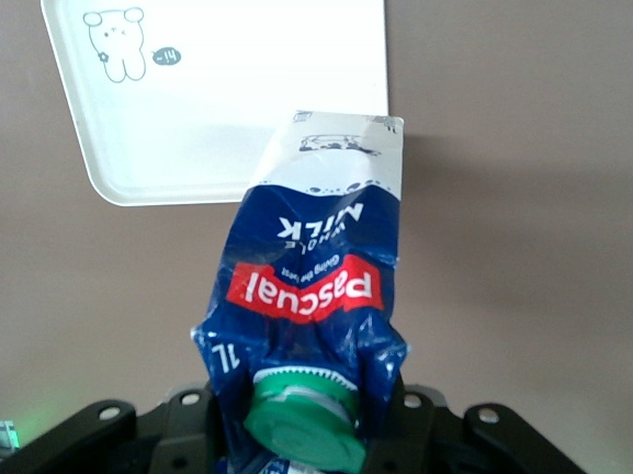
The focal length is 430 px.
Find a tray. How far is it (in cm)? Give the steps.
Position in the image: (190, 51)
Endpoints: (65, 89), (385, 60)
Size in pixels = √((385 − 65)² + (89 − 60)²) = 321 px
Actual size ≈ 30.7 cm
Depth = focal length × actual size ÷ size in pixels = 430 × 30.7 ÷ 321 = 41.1 cm
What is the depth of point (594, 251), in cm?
40.8
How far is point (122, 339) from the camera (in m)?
0.507
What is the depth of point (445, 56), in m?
0.367
